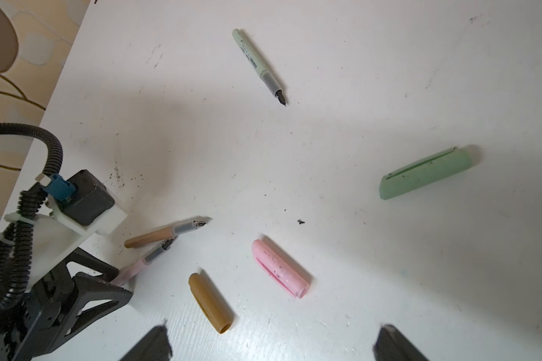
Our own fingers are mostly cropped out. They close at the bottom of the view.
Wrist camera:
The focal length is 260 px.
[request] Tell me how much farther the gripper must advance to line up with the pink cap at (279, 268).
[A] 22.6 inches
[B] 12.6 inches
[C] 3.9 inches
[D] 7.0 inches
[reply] C
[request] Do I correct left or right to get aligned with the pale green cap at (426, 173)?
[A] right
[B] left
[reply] A
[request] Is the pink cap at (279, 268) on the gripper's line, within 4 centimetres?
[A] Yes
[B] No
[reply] B
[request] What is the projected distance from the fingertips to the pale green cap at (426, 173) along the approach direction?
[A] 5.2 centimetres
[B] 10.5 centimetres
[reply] B
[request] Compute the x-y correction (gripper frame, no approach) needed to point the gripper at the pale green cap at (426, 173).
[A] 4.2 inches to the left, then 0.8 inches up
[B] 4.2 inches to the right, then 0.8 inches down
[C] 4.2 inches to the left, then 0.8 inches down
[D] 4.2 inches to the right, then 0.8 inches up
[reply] D
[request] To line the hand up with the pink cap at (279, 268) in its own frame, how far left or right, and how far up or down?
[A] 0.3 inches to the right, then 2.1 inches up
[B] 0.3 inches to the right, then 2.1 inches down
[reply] B
